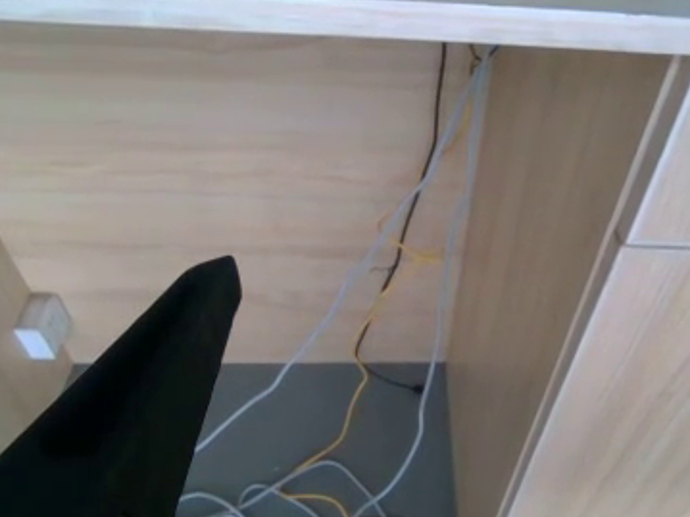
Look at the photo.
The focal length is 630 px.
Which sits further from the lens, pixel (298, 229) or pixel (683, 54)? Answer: Pixel (298, 229)
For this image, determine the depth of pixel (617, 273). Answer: Around 39.7 centimeters
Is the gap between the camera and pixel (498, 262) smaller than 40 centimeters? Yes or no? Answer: No
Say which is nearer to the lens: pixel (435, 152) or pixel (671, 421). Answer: Pixel (671, 421)
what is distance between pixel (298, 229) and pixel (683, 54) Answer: Around 79.1 centimeters
